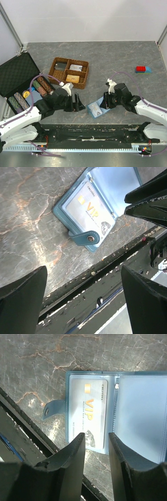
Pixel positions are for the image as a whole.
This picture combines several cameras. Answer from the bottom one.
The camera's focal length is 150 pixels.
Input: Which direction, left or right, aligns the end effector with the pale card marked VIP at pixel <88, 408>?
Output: Left.
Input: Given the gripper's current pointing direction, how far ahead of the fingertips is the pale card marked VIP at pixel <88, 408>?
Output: 4.8 centimetres.
